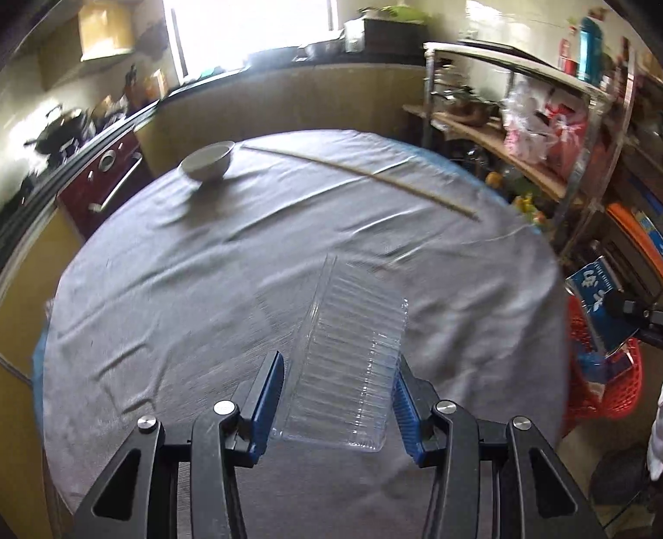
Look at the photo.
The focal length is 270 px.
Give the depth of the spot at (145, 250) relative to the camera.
36.2 cm.
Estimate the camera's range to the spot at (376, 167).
46.4 cm.
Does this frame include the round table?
Yes.
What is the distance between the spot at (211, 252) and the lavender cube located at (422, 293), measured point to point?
I can't see the lavender cube here.
